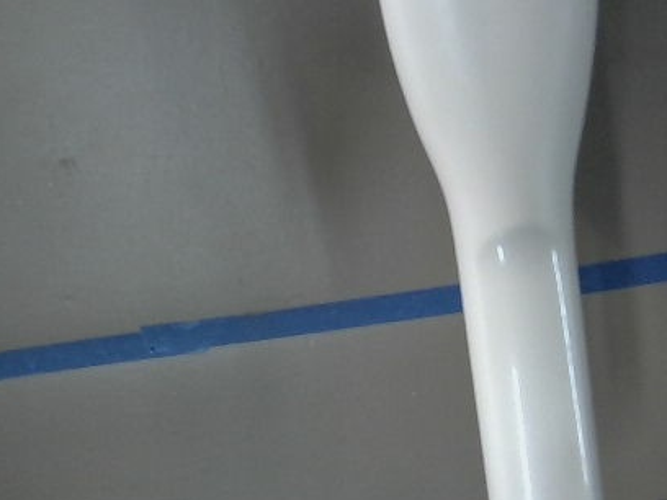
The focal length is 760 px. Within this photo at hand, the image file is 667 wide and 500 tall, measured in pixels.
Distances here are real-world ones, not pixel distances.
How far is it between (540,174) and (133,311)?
0.418 feet

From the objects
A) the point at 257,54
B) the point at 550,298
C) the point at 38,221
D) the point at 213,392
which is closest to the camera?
the point at 550,298

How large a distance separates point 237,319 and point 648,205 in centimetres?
11.9

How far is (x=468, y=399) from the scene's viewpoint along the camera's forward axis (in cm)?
23.4

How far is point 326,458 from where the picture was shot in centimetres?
24.5

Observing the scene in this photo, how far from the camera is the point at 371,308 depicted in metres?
0.22

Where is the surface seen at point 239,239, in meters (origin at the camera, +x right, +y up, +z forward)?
(-0.025, 0.003, 0.207)

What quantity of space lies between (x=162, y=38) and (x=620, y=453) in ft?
0.62

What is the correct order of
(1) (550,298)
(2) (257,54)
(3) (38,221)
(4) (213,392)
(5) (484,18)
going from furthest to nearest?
1. (4) (213,392)
2. (3) (38,221)
3. (2) (257,54)
4. (1) (550,298)
5. (5) (484,18)

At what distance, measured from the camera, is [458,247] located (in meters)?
0.15

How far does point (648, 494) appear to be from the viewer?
0.835ft

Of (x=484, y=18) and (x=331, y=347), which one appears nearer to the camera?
(x=484, y=18)

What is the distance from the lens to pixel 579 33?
0.428ft

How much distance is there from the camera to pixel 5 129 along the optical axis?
19.2cm

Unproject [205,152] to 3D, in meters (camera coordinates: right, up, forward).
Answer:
(-0.033, 0.025, 0.195)

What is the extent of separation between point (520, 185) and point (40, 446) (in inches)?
7.03

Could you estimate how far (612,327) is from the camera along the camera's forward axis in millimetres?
222

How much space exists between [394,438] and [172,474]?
0.07 meters

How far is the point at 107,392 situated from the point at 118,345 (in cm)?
1.8

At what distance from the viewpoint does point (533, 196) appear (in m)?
0.14

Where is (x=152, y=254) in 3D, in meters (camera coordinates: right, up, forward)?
(-0.049, -0.001, 0.209)

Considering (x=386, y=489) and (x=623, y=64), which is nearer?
(x=623, y=64)

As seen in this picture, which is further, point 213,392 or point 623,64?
point 213,392
